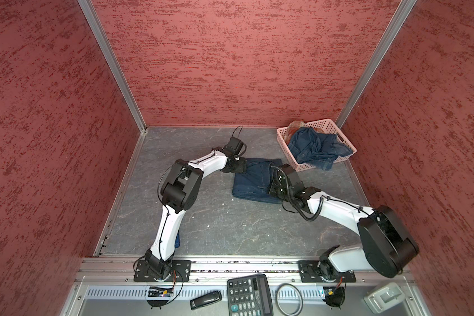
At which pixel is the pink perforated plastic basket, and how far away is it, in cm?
(329, 127), 118.9 cm
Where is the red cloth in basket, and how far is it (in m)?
(295, 124), 1.110 m
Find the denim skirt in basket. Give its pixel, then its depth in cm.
(308, 145), 104.0 cm
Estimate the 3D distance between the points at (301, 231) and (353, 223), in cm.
38.4
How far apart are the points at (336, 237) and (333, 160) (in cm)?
33.2
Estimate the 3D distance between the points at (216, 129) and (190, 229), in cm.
59.8
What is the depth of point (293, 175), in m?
0.704
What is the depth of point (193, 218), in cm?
88.1
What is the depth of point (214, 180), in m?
1.011
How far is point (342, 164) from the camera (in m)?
1.085
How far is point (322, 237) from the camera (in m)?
0.841
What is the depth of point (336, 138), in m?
1.127
